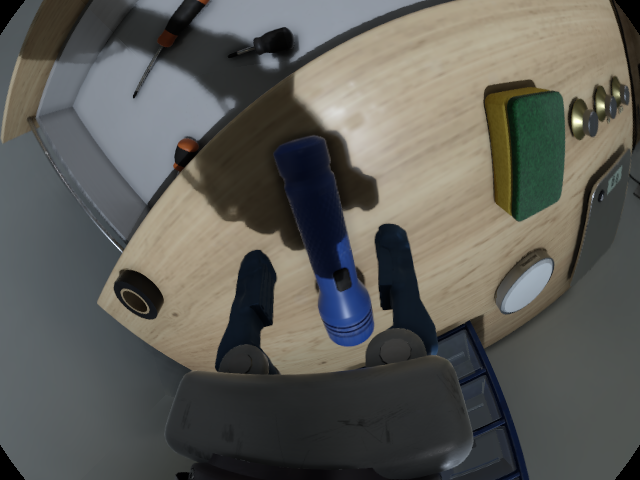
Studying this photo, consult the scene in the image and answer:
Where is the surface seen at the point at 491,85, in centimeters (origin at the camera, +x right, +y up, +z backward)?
(12.1, 10.9, -10.2)

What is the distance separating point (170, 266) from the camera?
7.27 inches

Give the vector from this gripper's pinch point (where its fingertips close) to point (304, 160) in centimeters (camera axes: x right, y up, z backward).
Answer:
(-0.9, 4.8, 1.3)

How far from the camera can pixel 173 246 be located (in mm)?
172

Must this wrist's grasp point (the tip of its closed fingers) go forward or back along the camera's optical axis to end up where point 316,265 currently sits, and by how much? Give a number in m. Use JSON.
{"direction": "forward", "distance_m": 0.025}

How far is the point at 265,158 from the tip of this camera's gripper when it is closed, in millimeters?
71

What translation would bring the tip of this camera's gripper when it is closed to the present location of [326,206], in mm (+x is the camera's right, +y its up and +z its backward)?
(2, 26, -2)

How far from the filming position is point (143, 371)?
32.5 centimetres

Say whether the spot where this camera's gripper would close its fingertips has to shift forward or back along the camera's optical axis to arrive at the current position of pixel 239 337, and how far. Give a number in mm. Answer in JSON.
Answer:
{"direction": "back", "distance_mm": 44}

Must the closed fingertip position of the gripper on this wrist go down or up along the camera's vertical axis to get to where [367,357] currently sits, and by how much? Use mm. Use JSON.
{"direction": "down", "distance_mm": 26}

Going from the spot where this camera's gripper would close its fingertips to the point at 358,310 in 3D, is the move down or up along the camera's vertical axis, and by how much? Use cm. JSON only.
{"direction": "down", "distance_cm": 4.4}

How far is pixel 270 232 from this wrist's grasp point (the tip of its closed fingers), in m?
0.06

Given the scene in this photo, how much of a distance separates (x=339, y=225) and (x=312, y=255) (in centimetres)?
2.6

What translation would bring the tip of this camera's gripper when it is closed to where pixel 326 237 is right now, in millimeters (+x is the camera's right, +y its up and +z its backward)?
(2, 9, -10)

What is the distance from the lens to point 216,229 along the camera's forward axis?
16.4 cm

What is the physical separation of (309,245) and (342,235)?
21mm

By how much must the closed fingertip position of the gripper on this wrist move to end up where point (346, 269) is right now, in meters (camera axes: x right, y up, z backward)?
(0.015, -0.011, -0.022)

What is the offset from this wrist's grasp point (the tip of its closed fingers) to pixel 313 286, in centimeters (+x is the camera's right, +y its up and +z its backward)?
(-0.7, -3.3, -7.7)

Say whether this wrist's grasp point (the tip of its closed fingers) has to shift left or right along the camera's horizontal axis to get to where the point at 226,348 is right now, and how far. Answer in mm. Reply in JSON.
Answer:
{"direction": "left", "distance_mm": 37}

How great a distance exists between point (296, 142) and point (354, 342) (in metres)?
0.16
